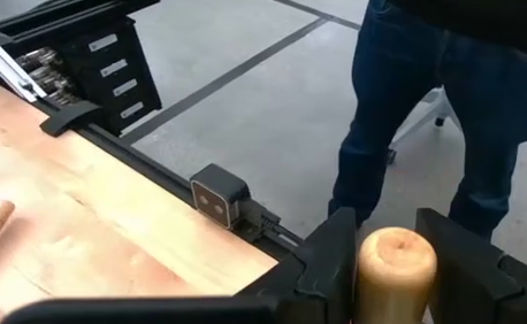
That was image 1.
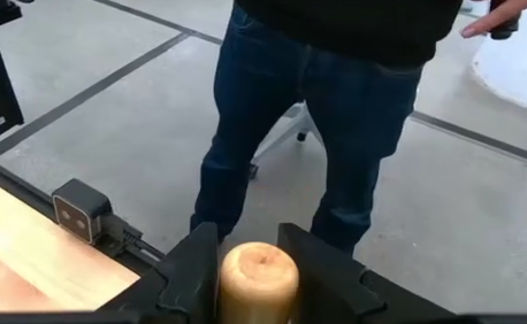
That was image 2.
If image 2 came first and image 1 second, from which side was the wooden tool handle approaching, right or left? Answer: Left.
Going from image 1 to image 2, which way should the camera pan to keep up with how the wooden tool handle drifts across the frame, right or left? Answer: Left.
